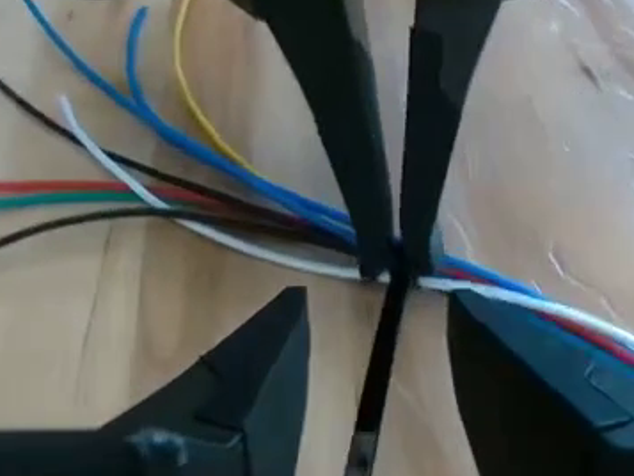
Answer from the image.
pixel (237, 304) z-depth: 0.143 m
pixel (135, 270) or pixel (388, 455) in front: Pixel (388, 455)
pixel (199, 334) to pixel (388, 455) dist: 0.051 m
